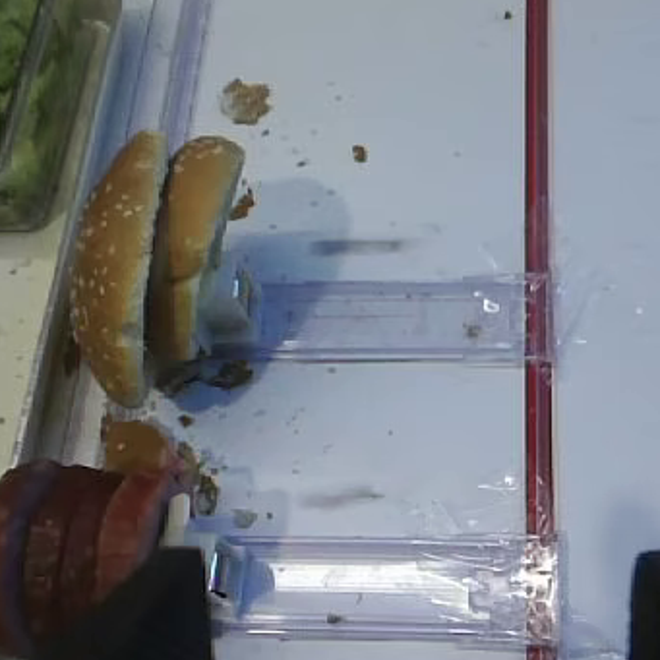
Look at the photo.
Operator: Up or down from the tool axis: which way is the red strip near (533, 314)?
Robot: down
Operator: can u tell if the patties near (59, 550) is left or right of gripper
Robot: left
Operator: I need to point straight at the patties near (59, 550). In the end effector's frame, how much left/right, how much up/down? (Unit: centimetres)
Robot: 11 left, 9 down
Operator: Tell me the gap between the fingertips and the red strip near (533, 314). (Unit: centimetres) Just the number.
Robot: 27
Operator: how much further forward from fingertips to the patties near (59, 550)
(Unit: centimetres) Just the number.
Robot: 16
